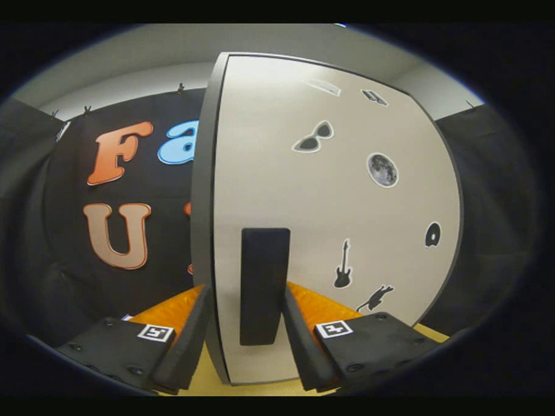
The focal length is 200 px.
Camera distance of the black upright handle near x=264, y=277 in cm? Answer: 13.5
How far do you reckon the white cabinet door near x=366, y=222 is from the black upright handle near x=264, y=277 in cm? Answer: 11.6
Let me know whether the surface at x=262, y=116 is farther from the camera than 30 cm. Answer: No
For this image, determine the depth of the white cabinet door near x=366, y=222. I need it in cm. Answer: 18.4
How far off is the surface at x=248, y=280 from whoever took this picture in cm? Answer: 13.3
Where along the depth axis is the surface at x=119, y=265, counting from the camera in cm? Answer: 53.1
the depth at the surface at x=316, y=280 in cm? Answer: 17.4
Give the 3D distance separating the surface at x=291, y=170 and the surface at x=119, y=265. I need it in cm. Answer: 73.4
